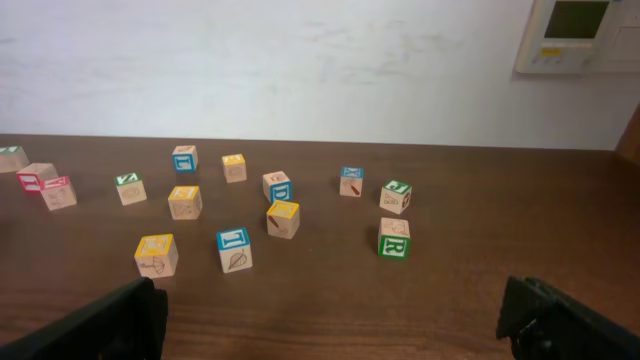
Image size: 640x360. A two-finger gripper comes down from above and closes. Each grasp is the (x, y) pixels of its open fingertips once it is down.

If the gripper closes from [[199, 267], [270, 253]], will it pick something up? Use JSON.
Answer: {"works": true}

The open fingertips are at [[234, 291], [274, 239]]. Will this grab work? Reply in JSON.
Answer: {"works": false, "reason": "slips"}

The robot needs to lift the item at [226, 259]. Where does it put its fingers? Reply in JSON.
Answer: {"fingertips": [[209, 261], [259, 249]]}

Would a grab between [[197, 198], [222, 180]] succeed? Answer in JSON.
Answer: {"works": false, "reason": "misses"}

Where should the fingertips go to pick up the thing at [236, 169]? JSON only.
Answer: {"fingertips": [[227, 183], [249, 168]]}

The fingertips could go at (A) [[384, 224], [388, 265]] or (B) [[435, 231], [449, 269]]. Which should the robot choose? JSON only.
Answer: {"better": "A", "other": "misses"}

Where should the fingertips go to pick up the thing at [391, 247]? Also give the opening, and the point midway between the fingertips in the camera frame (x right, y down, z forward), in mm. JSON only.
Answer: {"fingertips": [[367, 241], [415, 246]], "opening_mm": 54, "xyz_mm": [84, 74, 365]}

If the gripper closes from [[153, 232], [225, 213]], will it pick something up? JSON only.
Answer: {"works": false, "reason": "misses"}

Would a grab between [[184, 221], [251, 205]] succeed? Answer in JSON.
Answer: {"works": false, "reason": "slips"}

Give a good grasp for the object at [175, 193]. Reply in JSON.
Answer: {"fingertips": [[151, 217], [220, 201]]}

